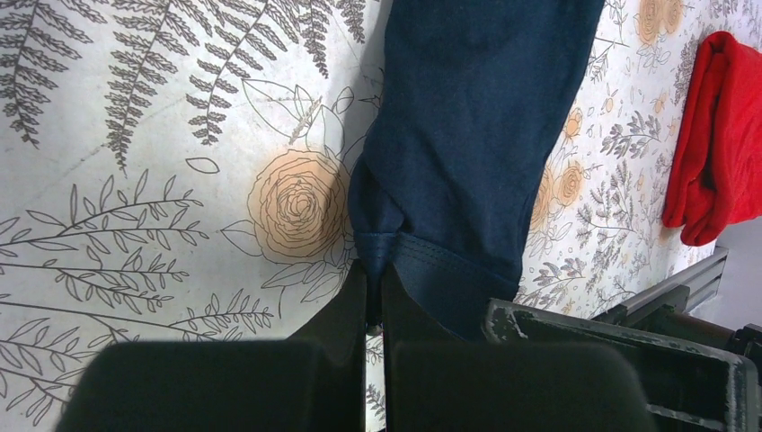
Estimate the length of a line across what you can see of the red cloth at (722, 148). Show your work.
Real span ≈ 17.3 cm
Endpoints: (707, 242), (740, 44)
Span in the image = √((740 - 707)² + (242 - 44)²) = 201 px
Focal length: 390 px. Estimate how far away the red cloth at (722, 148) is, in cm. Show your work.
Depth = focal length × real span / span in the image = 390 × 17.3 / 201 = 33.6 cm
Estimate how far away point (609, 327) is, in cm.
13.7
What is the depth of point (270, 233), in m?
0.131
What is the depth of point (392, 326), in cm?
8.6
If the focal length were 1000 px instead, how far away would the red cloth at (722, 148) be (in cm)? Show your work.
Depth = focal length × real span / span in the image = 1000 × 17.3 / 201 = 86.1 cm
